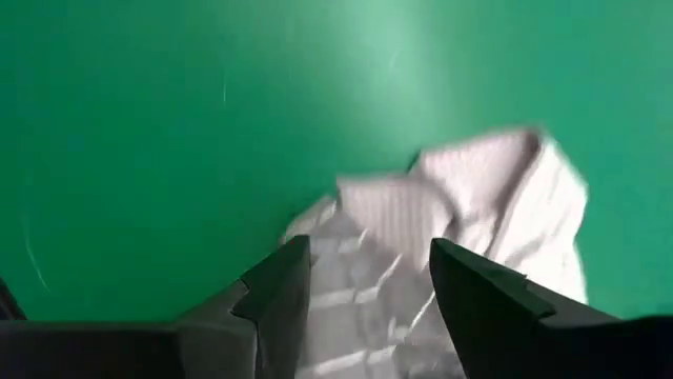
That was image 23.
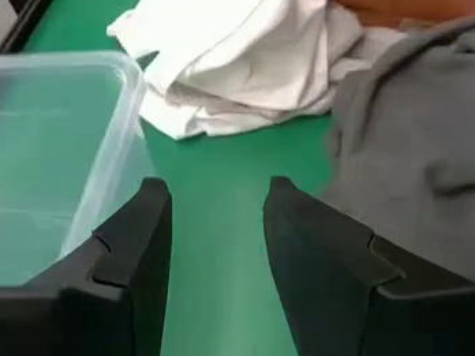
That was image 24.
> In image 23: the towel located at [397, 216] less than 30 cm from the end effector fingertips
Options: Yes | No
Yes
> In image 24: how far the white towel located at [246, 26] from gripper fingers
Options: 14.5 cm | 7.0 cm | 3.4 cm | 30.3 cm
30.3 cm
